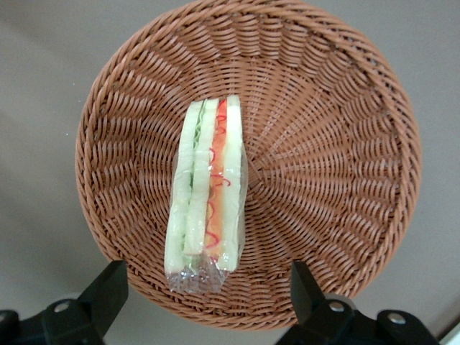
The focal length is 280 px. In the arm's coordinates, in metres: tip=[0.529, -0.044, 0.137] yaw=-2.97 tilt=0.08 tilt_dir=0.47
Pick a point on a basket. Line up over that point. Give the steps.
Basket: pixel (331, 134)
Going straight down, the gripper lands at: (214, 253)
Error right in the image ≈ 0.098 m
Error up in the image ≈ 0.069 m
Image right, in the arm's axes = (cos(yaw), sin(yaw)) = (cos(-2.97), sin(-2.97)) = (-0.985, -0.171)
Image up, in the arm's axes = (-sin(yaw), cos(yaw)) = (0.171, -0.985)
Move = error right · image right + error up · image up = 0.098 · (-0.985, -0.171) + 0.069 · (0.171, -0.985) = (-0.085, -0.085) m
Target = tip + move = (0.529, -0.044) + (-0.085, -0.085) = (0.444, -0.129) m
Distance to move = √((-0.085)² + (-0.085)²) = 0.120 m
Lined up already (within 0.02 m)? 0.120 ≥ 0.02, so no
